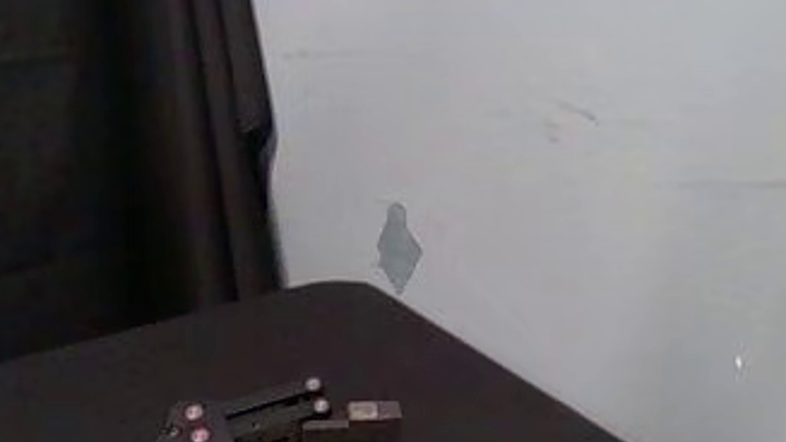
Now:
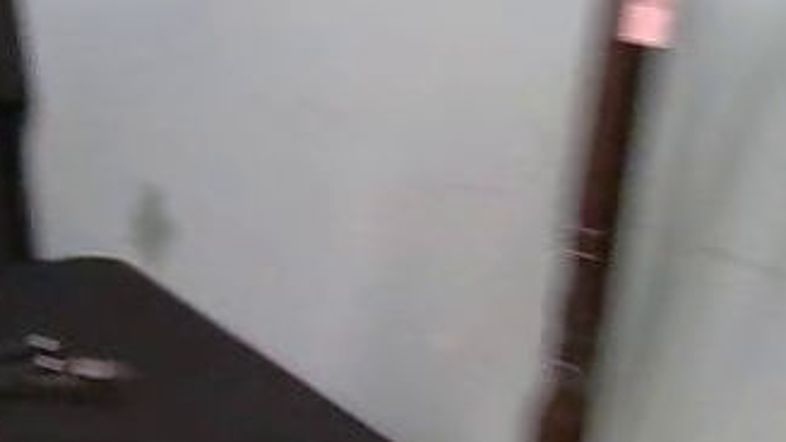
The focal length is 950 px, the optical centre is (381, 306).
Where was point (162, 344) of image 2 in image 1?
[410, 370]
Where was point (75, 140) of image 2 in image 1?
[312, 166]
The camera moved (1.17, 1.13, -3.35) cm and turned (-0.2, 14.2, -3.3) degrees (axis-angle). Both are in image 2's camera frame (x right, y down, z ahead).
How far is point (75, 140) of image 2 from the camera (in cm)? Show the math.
Match in image 1: (312, 166)
Lens distortion: small
With the camera's turn undone = (312, 166) rotated by (0.2, -14.2, 3.3) degrees = (75, 145)
Parallax in y = 145 - 140 = 5 px, too small to triangulate
Estimated depth ≈ 107.5 cm
